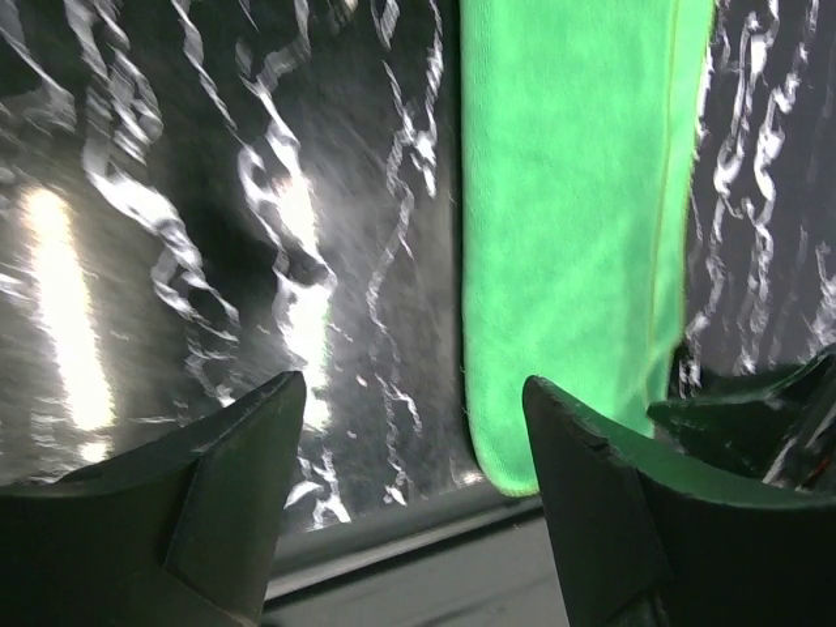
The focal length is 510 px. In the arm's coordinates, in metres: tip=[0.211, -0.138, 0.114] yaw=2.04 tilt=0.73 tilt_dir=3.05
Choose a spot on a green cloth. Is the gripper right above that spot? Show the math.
Green cloth: at (579, 90)
Spot straight below the gripper: (318, 304)
Gap right in the image ≈ 0.139 m
Gap up in the image ≈ 0.104 m
Image right, in the arm's axes = (cos(yaw), sin(yaw)) = (cos(2.04), sin(2.04)) = (-0.452, 0.892)
Image up, in the arm's axes = (-sin(yaw), cos(yaw)) = (-0.892, -0.452)
Move = gap right × image right + gap up × image up = 0.139 × (-0.452, 0.892) + 0.104 × (-0.892, -0.452) = (-0.156, 0.077) m
New position = tip + move = (0.211, -0.138) + (-0.156, 0.077) = (0.055, -0.061) m
Distance to move = √((-0.156)² + 0.077²) = 0.174 m
Lined up (within 0.02 m)? 0.174 ≥ 0.02, so no
